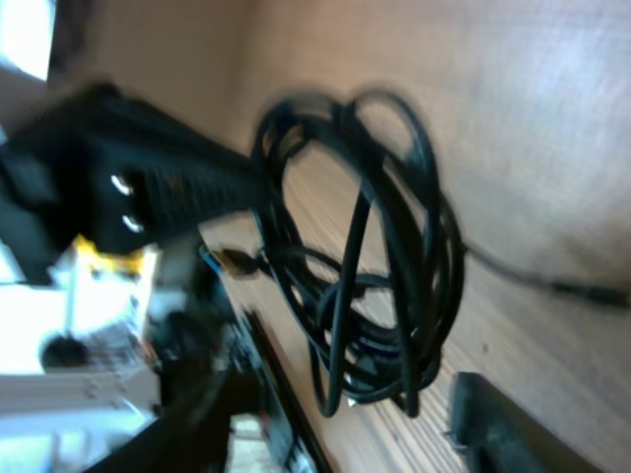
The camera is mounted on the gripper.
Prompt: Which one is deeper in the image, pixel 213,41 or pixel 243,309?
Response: pixel 213,41

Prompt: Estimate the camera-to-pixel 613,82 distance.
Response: 237 millimetres

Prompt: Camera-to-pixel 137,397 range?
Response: 464 millimetres

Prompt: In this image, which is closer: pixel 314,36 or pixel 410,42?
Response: pixel 410,42

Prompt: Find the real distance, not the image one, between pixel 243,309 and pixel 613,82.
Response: 620 millimetres

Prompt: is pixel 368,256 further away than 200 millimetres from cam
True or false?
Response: true

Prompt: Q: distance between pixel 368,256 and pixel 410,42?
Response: 214 millimetres

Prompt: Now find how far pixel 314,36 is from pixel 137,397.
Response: 502 millimetres

